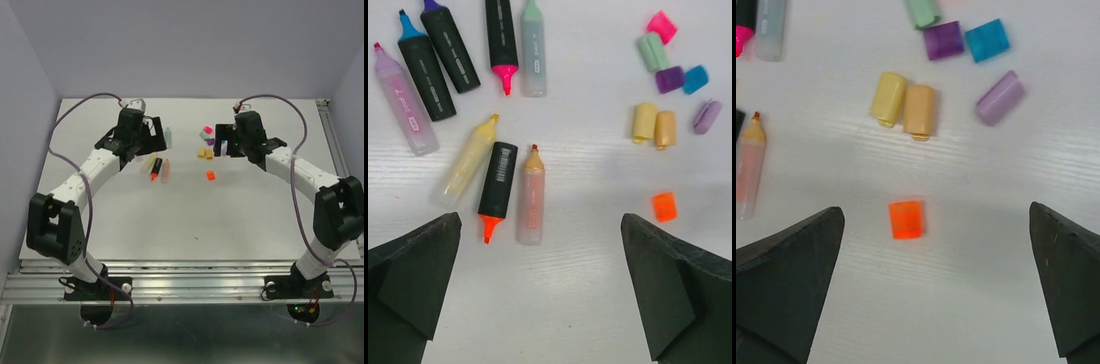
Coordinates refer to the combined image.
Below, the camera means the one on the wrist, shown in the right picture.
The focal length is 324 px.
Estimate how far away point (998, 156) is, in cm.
26.6
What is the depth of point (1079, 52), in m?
0.254
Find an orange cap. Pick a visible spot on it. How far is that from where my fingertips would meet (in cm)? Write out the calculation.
Where the fingertips would meet: at (935, 212), depth ~ 14.9 cm
Orange cap: at (905, 219), depth ~ 27.0 cm
Ahead = object depth - fingertip depth = 27.0 - 14.9 = 12.1 cm
Right of the fingertips ~ -2.9 cm
Down from the fingertips ~ 2.1 cm
Total distance = sqrt(ahead**2 + right**2 + down**2) = sqrt(12.1**2 + (-2.9)**2 + 2.1**2) = 12.6 cm
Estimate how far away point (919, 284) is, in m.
0.280
